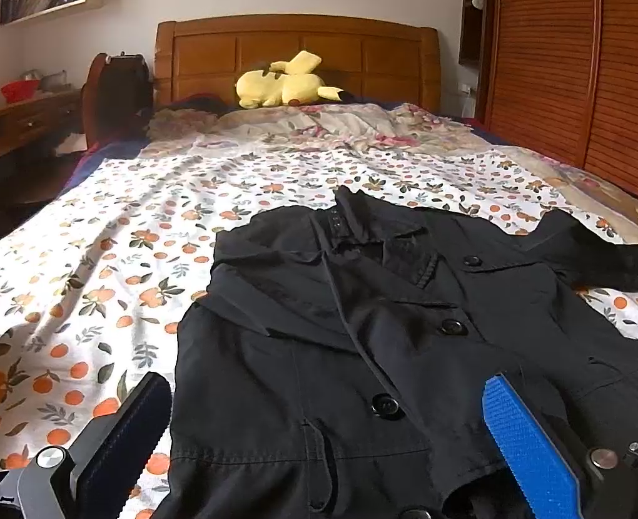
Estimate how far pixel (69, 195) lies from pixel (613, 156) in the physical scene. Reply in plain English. It's about 152.3 cm.
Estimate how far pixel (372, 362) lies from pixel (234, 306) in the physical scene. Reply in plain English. It's about 15.2 cm.
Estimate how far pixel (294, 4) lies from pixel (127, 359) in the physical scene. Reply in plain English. It's about 198.4 cm.
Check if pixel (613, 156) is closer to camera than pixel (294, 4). yes
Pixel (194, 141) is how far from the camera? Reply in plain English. I'd estimate 126.6 cm.
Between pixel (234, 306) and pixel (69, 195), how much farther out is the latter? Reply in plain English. Depth difference is 42.1 cm.
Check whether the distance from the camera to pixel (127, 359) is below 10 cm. no
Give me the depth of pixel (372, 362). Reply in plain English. Its depth is about 29.6 cm.
